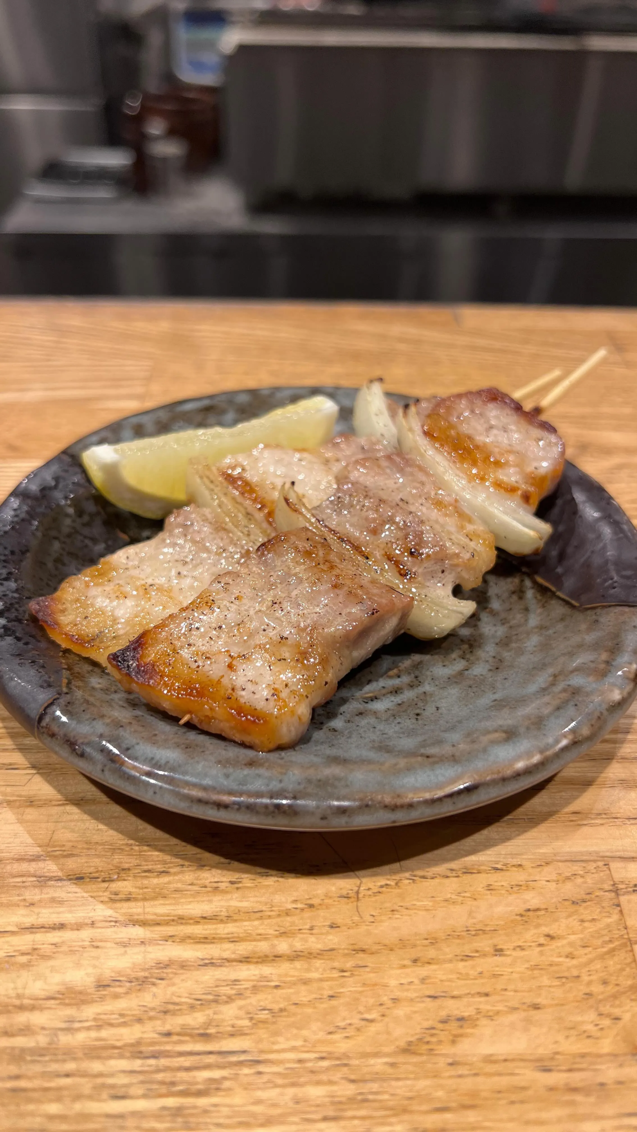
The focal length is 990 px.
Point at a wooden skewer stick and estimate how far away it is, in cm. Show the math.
Location: (572, 379)
Edge pixels: (538, 410), (605, 349)
Apparent size = √((605 − 538)² + (410 − 349)²) = 91 px
True size ≈ 2.3 cm
Depth = focal length × true size / apparent size = 990 × 2.3 / 91 = 25.0 cm
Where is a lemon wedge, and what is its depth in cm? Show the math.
Location: (170, 453)
Edge pixels: (95, 485), (338, 410)
Apparent size = √((338 − 95)² + (485 − 410)²) = 254 px
True size ≈ 6.2 cm
Depth = focal length × true size / apparent size = 990 × 6.2 / 254 = 24.2 cm
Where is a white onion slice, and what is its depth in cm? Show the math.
Location: (223, 502)
Edge pixels: (187, 468), (264, 540)
Apparent size = √((264 − 187)² + (540 − 468)²) = 105 px
True size ≈ 2.4 cm
Depth = focal length × true size / apparent size = 990 × 2.4 / 105 = 22.6 cm
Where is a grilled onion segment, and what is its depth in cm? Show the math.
Location: (469, 493)
Edge pixels: (358, 394), (539, 548)
Apparent size = √((539 − 358)² + (548 − 394)²) = 238 px
True size ≈ 5.5 cm
Depth = focal length × true size / apparent size = 990 × 5.5 / 238 = 22.9 cm
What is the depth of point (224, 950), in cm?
17.2
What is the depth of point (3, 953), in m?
0.17
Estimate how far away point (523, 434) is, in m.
0.23
